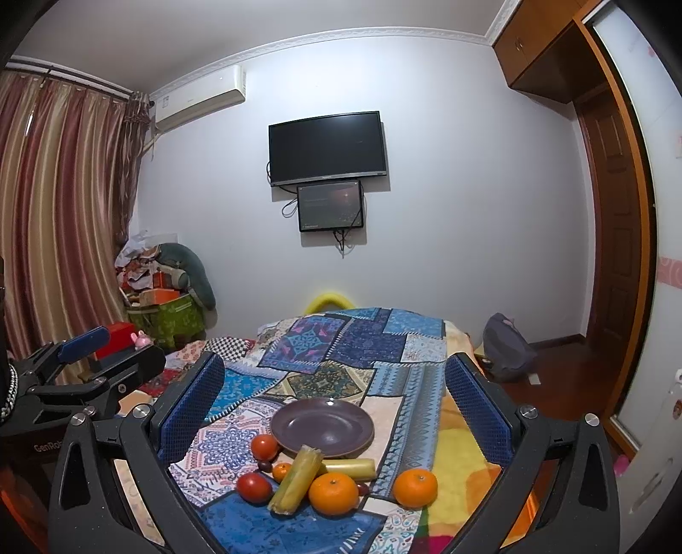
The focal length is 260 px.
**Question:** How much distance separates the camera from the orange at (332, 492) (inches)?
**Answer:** Approx. 10.1 in.

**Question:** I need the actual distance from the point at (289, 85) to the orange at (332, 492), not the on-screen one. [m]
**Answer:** Approx. 2.095 m.

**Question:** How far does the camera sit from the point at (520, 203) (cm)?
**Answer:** Approx. 140.2 cm.

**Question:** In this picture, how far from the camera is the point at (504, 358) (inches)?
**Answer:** Approx. 52.2 in.

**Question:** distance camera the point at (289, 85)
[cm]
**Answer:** Approx. 147.4 cm.

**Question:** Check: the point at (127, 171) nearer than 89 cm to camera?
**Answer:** No.

